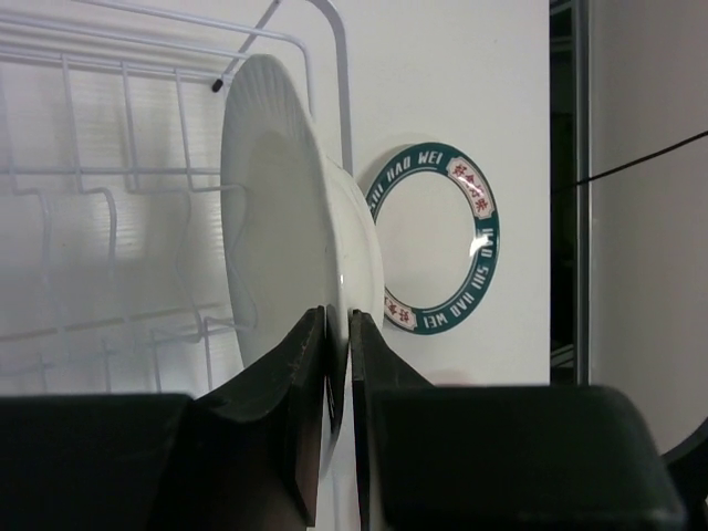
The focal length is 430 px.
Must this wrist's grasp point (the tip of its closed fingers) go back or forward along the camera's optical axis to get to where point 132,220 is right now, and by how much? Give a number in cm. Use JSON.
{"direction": "forward", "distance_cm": 12.9}

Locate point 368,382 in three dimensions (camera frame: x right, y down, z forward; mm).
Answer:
(2, 23, 85)

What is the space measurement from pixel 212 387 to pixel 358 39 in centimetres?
30.2

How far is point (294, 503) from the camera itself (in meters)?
0.073

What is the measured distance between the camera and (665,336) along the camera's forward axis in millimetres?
639

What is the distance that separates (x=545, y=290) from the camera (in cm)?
53.4

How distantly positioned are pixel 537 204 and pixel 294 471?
0.507 meters

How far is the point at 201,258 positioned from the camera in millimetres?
305

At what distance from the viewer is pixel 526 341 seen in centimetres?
52.1

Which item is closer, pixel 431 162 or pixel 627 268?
pixel 431 162

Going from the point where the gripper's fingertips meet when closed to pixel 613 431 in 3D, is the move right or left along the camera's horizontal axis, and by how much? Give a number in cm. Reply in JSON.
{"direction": "right", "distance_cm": 2.6}

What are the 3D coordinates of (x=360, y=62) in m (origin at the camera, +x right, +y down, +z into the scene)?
(0.002, -0.171, 0.363)

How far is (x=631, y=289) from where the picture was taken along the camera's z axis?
26.40 inches

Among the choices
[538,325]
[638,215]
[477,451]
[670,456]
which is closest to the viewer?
[477,451]

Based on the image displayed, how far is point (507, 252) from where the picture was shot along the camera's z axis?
486mm

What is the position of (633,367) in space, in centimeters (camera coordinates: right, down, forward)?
(43.8, 16.2, 68.3)

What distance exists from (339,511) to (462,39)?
1.525ft

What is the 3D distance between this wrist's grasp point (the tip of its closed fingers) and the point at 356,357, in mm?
50

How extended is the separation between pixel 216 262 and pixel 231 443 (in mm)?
280

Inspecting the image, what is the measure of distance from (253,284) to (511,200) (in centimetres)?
35.7

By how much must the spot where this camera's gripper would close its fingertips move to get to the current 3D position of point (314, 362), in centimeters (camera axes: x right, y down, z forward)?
(-0.3, 0.3, -5.2)

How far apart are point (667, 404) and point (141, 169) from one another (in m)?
0.762

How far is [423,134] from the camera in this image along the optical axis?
16.01 inches

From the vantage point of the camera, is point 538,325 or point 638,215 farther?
point 638,215

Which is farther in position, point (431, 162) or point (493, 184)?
point (493, 184)

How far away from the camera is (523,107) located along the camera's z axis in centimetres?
48.4

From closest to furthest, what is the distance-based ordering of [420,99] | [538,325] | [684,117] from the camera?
1. [420,99]
2. [538,325]
3. [684,117]
